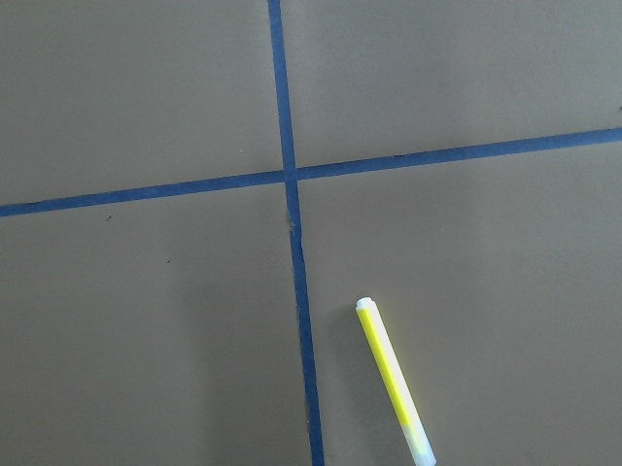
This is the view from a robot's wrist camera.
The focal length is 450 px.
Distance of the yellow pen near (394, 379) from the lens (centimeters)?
33.9

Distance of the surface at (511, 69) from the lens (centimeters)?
35.0

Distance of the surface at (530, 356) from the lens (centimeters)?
34.0

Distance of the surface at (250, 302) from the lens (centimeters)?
36.6

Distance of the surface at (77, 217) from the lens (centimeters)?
38.6

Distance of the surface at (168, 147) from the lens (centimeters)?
37.9

